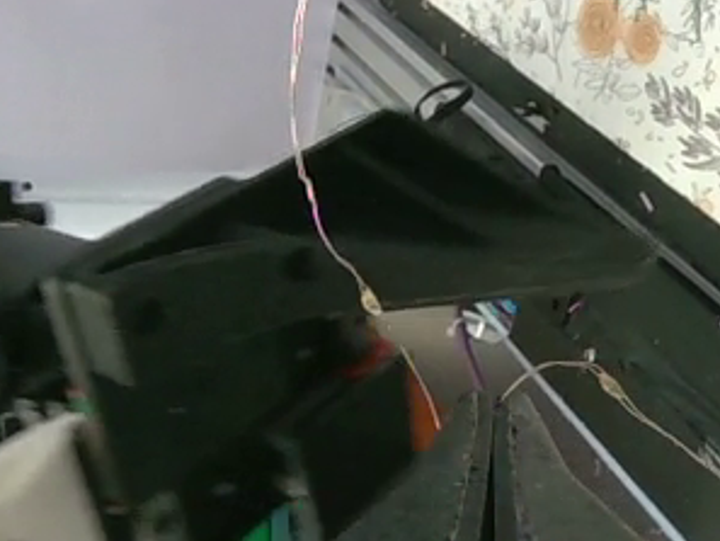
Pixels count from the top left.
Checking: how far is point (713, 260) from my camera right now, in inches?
~18.8 in
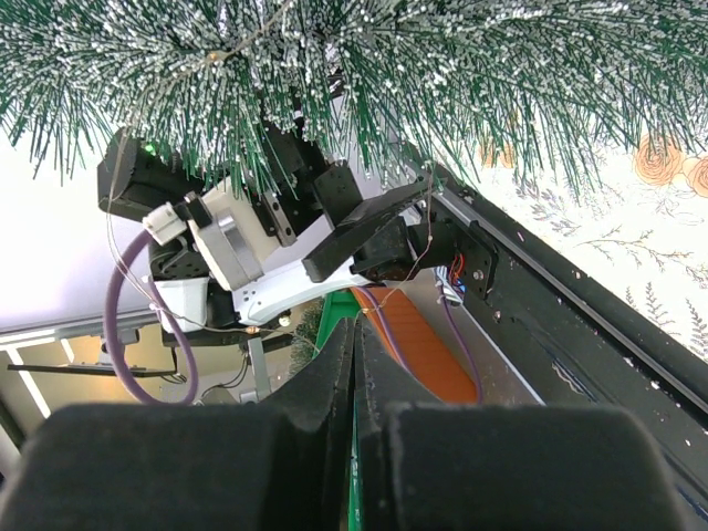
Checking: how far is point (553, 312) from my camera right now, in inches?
~17.2 in
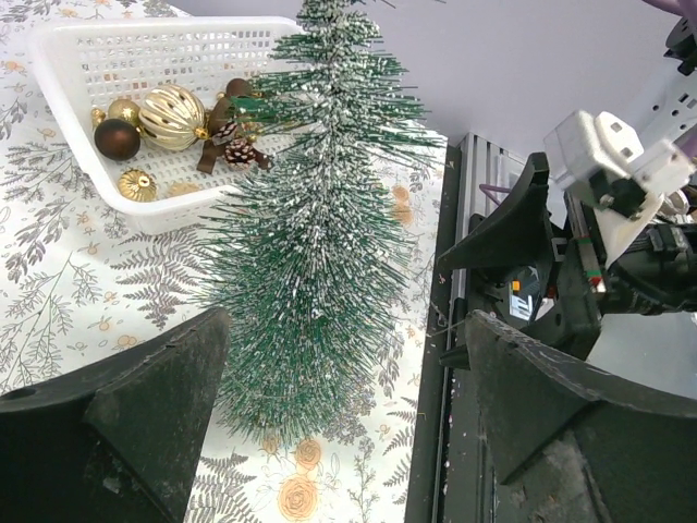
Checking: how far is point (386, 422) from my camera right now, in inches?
~18.6 in
